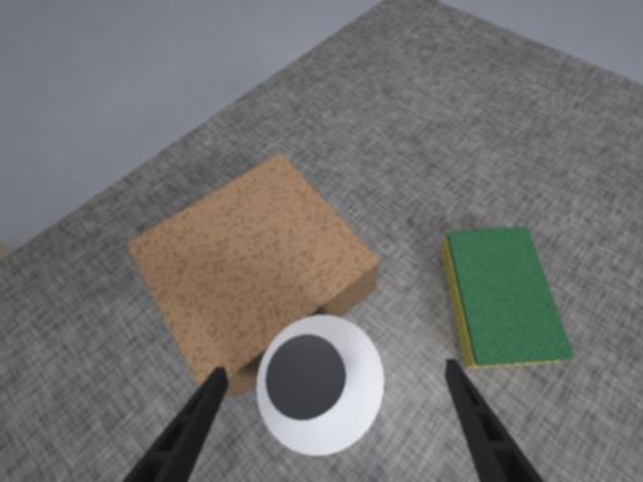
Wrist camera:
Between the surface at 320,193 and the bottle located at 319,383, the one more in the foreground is the bottle located at 319,383.
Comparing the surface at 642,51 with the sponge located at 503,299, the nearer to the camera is the sponge located at 503,299.
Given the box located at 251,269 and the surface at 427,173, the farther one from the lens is the surface at 427,173.
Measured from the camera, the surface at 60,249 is 0.34 m away.
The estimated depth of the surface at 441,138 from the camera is 0.35 m.
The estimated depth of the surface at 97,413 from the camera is 0.26 m.
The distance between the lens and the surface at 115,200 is 0.36 m.
